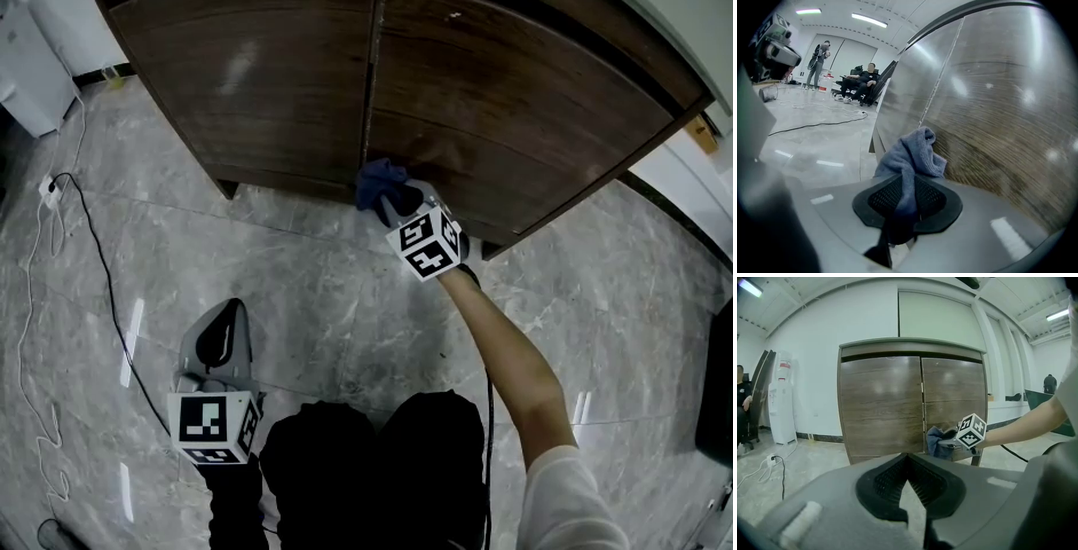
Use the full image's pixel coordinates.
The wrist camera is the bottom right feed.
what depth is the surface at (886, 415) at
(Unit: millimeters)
Maybe 363 mm.
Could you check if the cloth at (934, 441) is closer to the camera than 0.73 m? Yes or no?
Yes.
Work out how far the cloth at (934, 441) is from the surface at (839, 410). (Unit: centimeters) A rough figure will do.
Straight line: 44 cm.
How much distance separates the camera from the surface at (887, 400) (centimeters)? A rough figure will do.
Somewhere near 35 cm.
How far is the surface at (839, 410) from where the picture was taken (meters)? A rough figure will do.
0.34 m.
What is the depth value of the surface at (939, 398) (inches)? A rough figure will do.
15 in.
